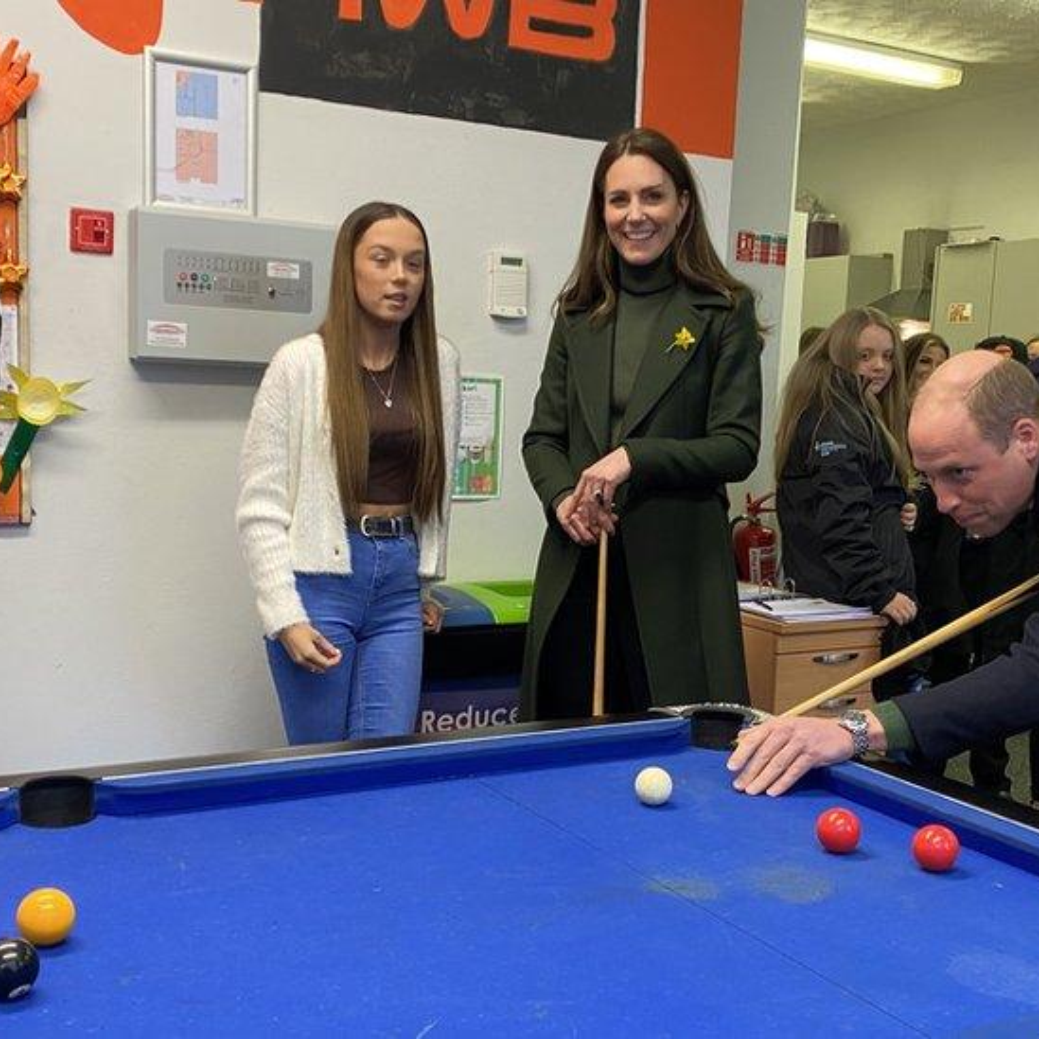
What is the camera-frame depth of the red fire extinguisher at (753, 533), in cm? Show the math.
Edge pixels: (751, 494), (759, 586)
Real size across the line of sight ≈ 32.7 cm
Size in pixels = sqrt((759 - 751)^2 + (586 - 494)^2) = 92 px
Focal length ≈ 1250 px
Distance from the camera = focal length * real size / size in pixels = 1250 * 32.7 / 92 = 444.3 cm
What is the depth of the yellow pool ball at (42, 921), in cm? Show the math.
Edge pixels: (14, 917), (77, 917)
Real size across the line of sight ≈ 5.6 cm
Size in pixels = 77 - 14 = 63 px
Distance from the camera = focal length * real size / size in pixels = 1250 * 5.6 / 63 = 111.1 cm
